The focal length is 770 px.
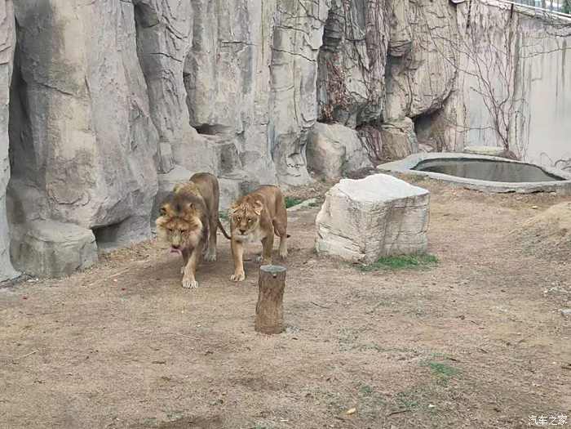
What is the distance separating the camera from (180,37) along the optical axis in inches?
399

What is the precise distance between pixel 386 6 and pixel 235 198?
9232mm

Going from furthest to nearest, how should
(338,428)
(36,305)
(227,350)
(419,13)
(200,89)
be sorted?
(419,13) → (200,89) → (36,305) → (227,350) → (338,428)

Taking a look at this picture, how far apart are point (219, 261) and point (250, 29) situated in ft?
16.9

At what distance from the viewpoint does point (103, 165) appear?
7832 mm

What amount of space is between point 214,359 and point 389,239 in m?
3.43

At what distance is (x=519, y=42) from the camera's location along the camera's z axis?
66.3ft

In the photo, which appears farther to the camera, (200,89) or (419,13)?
(419,13)

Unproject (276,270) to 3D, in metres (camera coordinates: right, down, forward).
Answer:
(-0.06, 0.38, 5.27)

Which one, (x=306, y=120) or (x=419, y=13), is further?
(x=419, y=13)

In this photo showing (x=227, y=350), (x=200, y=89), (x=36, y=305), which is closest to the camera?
(x=227, y=350)

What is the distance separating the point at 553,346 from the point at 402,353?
1.13 m

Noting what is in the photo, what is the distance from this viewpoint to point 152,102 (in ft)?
32.5

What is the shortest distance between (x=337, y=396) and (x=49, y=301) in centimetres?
307

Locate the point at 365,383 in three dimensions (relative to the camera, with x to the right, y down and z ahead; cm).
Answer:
(48, 102, 461)

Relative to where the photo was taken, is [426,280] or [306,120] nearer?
[426,280]

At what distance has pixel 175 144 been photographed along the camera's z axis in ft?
33.8

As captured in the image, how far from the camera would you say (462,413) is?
4281mm

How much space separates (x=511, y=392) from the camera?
14.9 feet

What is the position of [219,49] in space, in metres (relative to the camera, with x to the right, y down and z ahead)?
(-0.99, -2.48, 11.51)

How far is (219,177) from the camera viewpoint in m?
11.1

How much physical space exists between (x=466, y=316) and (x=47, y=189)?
13.8 feet

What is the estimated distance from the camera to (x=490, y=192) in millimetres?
13516
